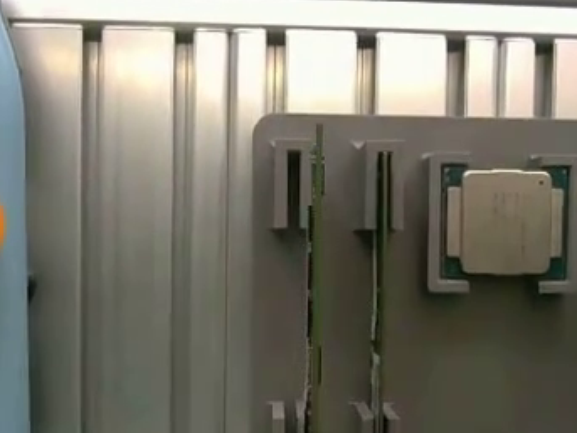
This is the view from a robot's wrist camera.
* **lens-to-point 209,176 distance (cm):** 29.2
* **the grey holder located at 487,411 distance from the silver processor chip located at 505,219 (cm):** 8.5
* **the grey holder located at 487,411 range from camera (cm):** 28.6
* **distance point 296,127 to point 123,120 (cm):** 7.5
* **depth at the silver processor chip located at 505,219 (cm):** 27.5
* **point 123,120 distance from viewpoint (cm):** 29.1
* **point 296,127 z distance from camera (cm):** 28.8
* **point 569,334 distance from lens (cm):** 28.9
